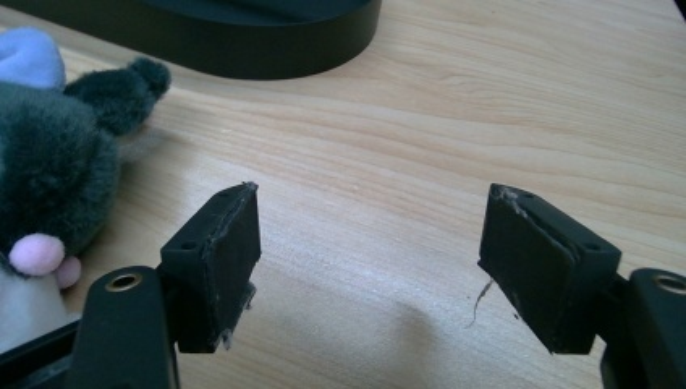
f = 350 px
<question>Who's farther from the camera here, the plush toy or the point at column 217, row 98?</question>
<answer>the point at column 217, row 98</answer>
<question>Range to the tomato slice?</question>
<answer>not found</answer>
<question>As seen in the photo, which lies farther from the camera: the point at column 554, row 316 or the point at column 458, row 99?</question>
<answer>the point at column 458, row 99</answer>
